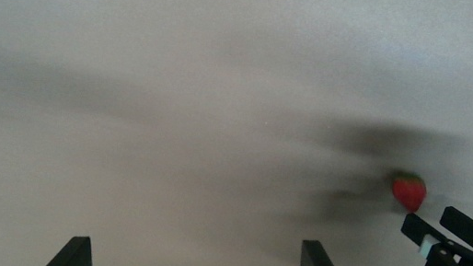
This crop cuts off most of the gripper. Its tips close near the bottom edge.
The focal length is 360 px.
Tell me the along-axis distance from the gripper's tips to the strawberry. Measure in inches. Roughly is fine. 8
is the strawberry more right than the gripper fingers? yes
